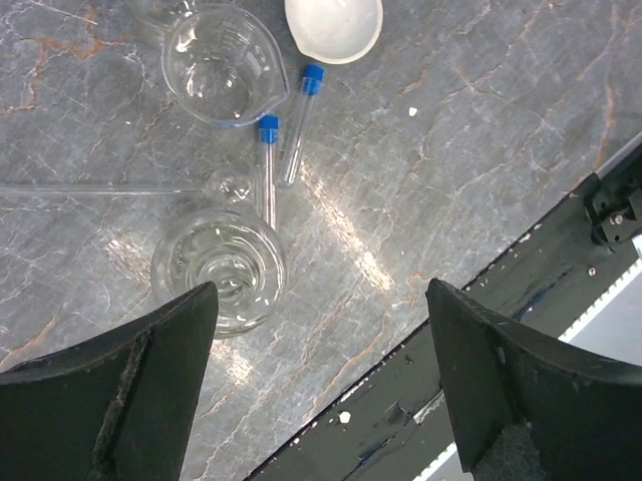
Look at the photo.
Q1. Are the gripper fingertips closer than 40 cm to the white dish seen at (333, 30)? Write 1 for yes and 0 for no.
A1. 1

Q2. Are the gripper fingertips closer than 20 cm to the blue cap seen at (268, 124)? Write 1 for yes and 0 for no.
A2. 1

